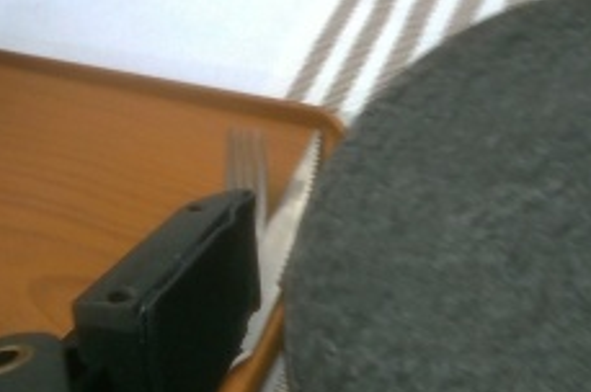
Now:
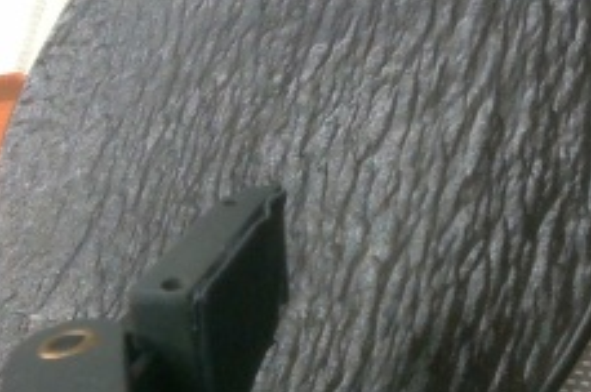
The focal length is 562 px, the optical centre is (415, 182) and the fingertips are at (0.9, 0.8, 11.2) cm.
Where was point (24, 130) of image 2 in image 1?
[341, 169]
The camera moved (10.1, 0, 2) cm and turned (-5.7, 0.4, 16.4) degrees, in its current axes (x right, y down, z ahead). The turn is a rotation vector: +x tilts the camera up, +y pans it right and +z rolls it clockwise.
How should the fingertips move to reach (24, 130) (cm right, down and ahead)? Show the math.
Match in image 1: (341, 169)
Lens distortion: small
With the camera's turn undone = (341, 169) rotated by (5.7, -0.4, -16.4) degrees = (328, 136)
Shift in x = 328 − 24 = 304 px
Pixels from centre = 328 − 415 = -87 px
Depth = (focal length × move right − pixels from centre × move ahead) / shift = (562 × 10.1 − (-87) × 2) / 304 = (5676.2 − (-174)) / 304 = 5850.2 / 304 = 19.2 cm
Right of the camera = (x − centre x) × depth / focal length = (24 − 415) × 19.2 / 562 = -13.4 cm
Down from the camera = (y − centre y) × depth / focal length = (130 − 182) × 19.2 / 562 = -1.8 cm
Offset = (right, down, depth) − fingertips = (-13.4, -1.8, 19.2) − (0.9, 0.8, 11.2) = (-14.3, -2.6, 8.0) cm
Between the fingers? no
